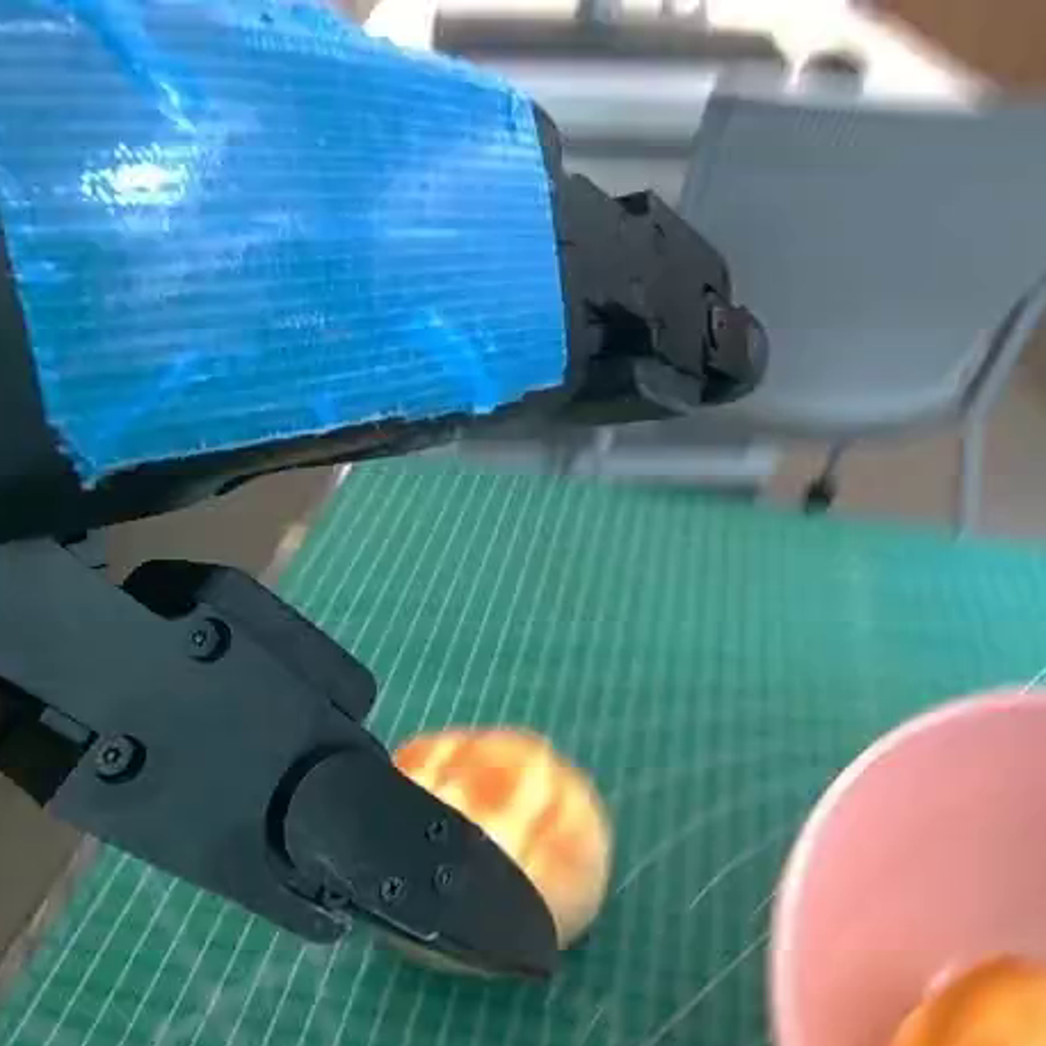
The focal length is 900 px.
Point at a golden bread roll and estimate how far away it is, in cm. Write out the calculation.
Position in the image: (496, 775)
Edge pixels: (452, 726), (603, 895)
Apparent size = √((603 − 452)² + (895 − 726)²) = 227 px
Real size ≈ 7.1 cm
Depth = focal length × real size ÷ apparent size = 900 × 7.1 ÷ 227 = 28.1 cm
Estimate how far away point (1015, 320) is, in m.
0.97
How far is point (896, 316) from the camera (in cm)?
92.1
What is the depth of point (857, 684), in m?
0.37
